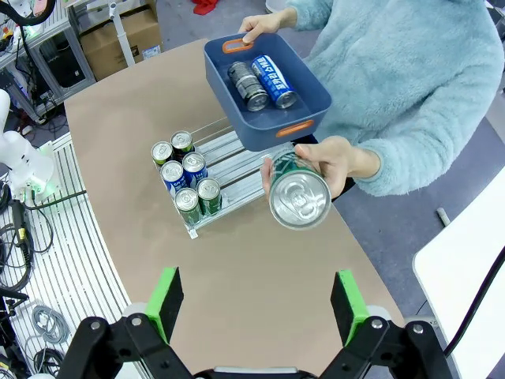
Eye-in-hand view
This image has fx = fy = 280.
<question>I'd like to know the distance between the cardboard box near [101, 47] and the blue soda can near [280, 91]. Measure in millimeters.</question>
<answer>Roughly 1706 millimeters in a straight line.</answer>
